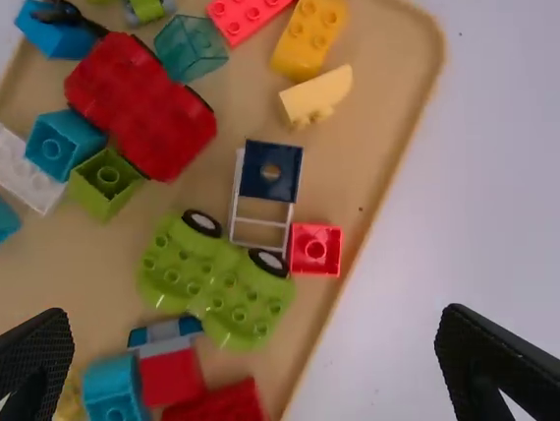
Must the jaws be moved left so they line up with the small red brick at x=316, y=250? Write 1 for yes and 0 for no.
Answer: 0
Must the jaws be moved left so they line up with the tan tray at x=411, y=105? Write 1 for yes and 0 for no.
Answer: 0
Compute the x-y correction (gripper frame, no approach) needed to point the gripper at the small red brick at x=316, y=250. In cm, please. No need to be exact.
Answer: right: 4 cm, down: 7 cm
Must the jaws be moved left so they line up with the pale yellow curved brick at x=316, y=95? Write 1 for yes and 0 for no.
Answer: 0
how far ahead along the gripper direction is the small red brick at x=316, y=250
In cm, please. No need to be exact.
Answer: 13 cm
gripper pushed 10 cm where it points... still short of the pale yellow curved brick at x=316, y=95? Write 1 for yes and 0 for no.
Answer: 1
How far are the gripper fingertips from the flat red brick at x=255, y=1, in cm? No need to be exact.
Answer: 23 cm
